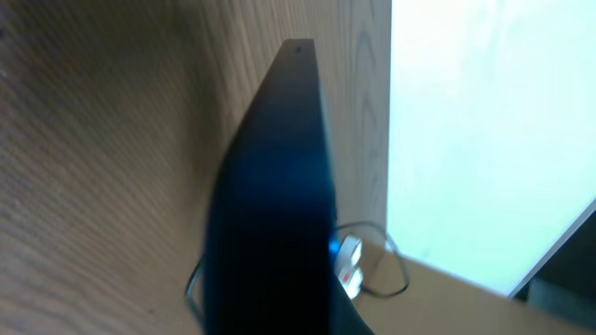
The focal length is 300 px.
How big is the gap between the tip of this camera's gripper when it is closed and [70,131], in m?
0.135

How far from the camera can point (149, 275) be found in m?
0.218

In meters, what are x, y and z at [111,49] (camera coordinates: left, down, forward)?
(0.096, -0.060, 0.152)

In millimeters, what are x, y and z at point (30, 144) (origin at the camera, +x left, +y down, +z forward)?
(123, -10, 137)

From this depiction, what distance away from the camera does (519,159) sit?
0.521 meters

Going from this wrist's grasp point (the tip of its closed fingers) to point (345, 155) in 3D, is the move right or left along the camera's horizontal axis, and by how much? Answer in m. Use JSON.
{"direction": "right", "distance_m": 0.070}

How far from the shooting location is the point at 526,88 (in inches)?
16.96

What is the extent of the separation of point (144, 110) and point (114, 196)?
54 millimetres

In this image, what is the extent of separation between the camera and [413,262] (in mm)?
969

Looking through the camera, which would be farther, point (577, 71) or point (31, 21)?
point (577, 71)

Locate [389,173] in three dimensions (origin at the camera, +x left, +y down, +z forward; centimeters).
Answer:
(-21.7, 1.4, 73.6)

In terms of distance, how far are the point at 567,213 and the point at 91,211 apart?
0.723 meters

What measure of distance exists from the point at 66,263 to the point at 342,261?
1.470 feet

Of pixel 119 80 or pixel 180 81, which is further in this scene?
pixel 180 81

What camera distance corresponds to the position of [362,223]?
680mm

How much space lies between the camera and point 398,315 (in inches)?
34.37

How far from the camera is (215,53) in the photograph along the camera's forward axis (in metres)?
0.207

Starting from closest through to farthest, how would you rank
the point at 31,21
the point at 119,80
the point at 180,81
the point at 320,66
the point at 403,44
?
the point at 31,21 < the point at 119,80 < the point at 180,81 < the point at 320,66 < the point at 403,44

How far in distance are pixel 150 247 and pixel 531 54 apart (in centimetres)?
49.5

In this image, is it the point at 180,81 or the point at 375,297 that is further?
the point at 375,297

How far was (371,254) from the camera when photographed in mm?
859

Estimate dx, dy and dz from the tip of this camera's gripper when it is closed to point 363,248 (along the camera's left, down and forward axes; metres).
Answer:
(-0.161, 0.172, 0.669)

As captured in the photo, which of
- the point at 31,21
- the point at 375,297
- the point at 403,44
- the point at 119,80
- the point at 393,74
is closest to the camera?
the point at 31,21

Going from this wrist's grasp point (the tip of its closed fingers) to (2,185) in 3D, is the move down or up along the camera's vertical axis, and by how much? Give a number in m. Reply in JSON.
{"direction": "up", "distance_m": 0.026}

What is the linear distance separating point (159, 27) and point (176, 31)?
0.011 m

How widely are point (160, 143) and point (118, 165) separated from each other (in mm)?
28

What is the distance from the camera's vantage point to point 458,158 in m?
0.588
